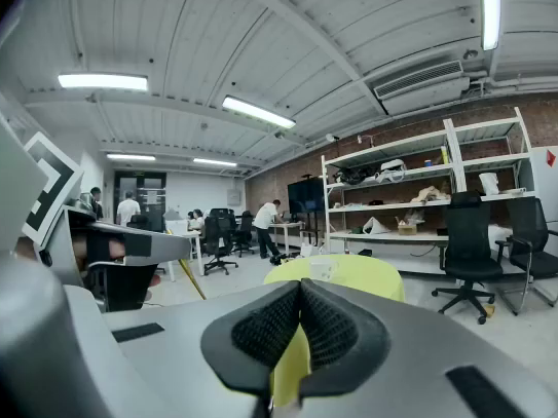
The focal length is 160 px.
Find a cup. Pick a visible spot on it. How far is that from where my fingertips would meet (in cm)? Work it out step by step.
Where the fingertips would meet: at (289, 276), depth ≈ 10.7 cm
Cup: at (323, 267), depth ≈ 63.8 cm
Ahead = object depth - fingertip depth = 63.8 - 10.7 = 53.1 cm
Right of the fingertips ≈ 10.8 cm
Down from the fingertips ≈ 22.2 cm
Straight-line distance = sqrt(ahead^2 + right^2 + down^2) = sqrt(53.1^2 + 10.8^2 + 22.2^2) = 58.6 cm
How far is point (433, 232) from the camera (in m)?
1.843
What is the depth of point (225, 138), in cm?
395.4
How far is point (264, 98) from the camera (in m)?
2.565
